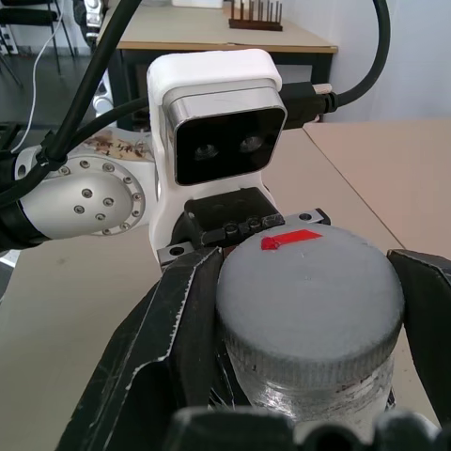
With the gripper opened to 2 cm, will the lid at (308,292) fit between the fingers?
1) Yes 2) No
2

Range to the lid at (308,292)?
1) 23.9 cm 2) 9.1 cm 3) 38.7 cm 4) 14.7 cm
2

